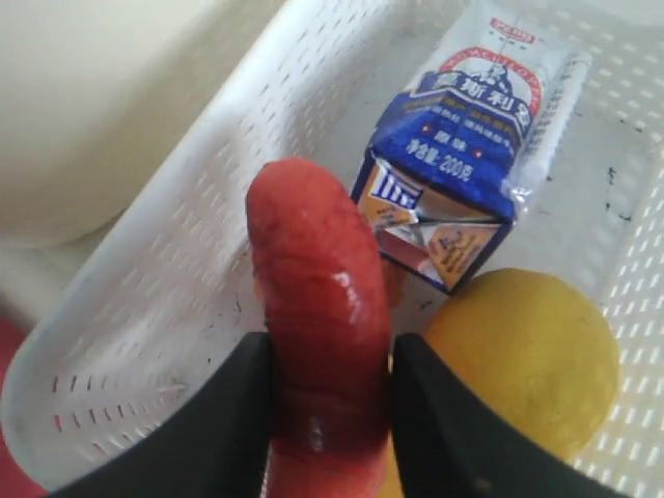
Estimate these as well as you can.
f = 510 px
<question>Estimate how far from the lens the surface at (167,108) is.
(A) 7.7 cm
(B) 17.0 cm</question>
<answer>B</answer>
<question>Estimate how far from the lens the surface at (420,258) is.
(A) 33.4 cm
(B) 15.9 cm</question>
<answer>B</answer>
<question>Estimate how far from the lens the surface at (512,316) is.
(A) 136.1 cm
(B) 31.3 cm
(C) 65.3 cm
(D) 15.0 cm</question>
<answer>D</answer>
